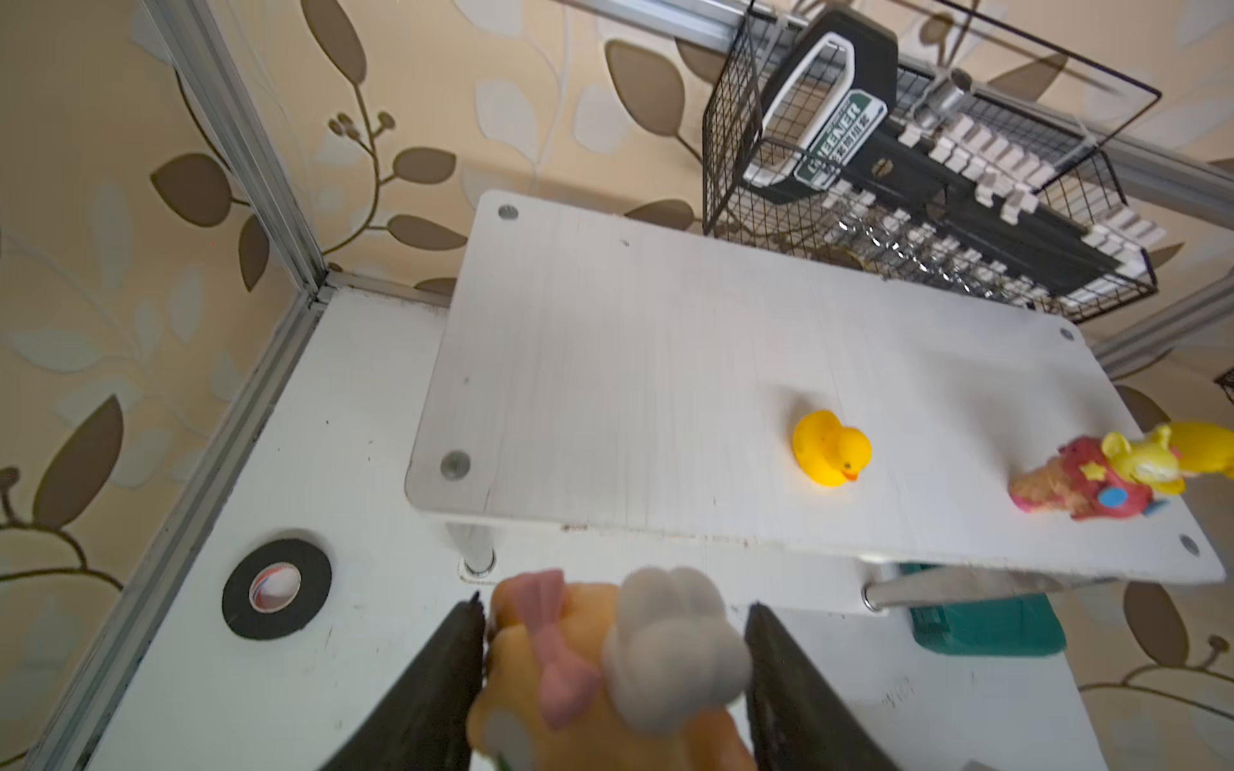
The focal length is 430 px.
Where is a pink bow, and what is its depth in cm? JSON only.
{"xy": [537, 590], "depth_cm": 8.7}
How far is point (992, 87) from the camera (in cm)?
39.6
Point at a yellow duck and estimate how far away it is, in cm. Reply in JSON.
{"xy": [833, 451], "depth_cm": 22.2}
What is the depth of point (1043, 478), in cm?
24.5
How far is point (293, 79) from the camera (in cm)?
44.0
